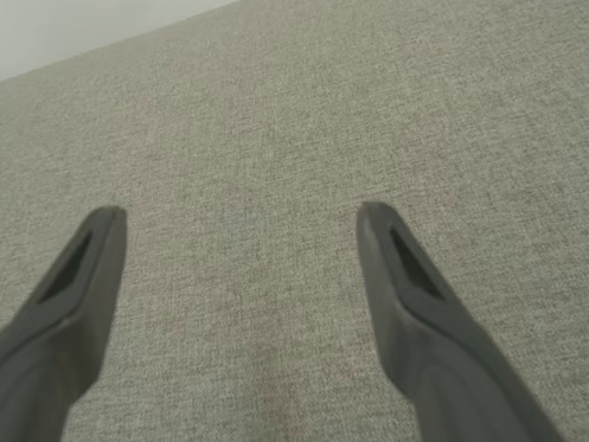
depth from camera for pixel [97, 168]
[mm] approx. 271 mm
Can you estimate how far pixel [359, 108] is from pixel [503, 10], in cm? approx. 8.8 cm
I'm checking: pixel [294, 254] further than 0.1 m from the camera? yes
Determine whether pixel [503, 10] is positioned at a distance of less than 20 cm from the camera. no
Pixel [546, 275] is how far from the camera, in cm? approx. 16.9 cm
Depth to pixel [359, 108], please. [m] approx. 0.244 m
